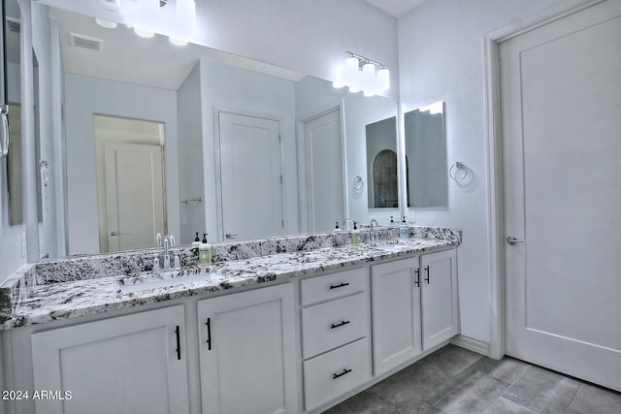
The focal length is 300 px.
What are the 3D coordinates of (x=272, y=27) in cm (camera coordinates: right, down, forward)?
(-25, -119, 200)

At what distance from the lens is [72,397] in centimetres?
97

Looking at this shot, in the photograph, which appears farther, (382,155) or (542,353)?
(382,155)

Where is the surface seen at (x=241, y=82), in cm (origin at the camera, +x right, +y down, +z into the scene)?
(-44, -79, 194)

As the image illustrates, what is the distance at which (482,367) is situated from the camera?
2.07 metres

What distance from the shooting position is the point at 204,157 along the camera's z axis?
5.95ft

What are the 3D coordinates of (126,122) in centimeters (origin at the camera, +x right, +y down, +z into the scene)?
(-95, -44, 157)

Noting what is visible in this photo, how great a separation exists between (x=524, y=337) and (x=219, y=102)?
259 cm

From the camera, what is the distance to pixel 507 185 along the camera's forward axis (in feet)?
7.06

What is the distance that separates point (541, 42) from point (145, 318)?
8.88ft

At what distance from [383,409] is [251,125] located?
6.13 ft

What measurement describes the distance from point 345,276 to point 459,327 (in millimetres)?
1334

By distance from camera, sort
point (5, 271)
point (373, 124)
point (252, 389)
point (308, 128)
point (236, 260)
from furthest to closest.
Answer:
point (373, 124) → point (308, 128) → point (236, 260) → point (252, 389) → point (5, 271)

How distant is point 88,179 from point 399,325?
1.92 metres

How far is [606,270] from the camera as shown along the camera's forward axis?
176 cm

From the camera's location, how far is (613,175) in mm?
1716

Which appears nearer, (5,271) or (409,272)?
(5,271)

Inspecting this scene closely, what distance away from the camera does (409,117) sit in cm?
270

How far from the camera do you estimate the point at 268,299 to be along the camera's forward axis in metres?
1.37

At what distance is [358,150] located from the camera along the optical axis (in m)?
2.55

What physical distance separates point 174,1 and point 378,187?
1.92m

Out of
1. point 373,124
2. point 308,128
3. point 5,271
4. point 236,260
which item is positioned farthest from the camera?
point 373,124

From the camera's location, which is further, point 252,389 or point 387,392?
point 387,392
